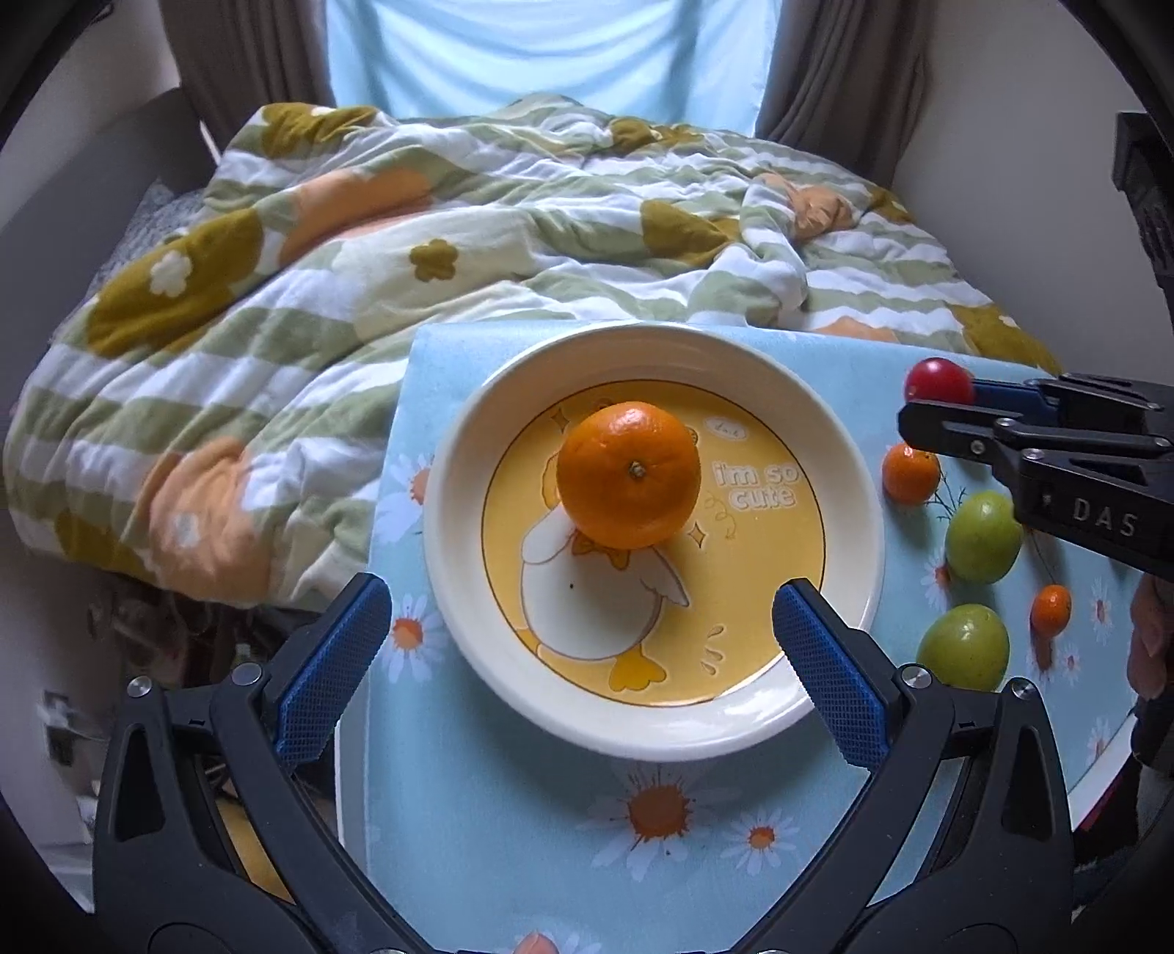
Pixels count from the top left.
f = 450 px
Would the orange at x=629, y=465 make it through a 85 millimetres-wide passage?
yes
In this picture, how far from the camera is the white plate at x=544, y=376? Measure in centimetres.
21.9 centimetres
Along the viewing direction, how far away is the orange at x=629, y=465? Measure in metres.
0.167 metres
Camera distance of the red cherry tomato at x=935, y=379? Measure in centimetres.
13.2 centimetres
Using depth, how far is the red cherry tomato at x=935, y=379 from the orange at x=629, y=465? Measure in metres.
0.126 metres
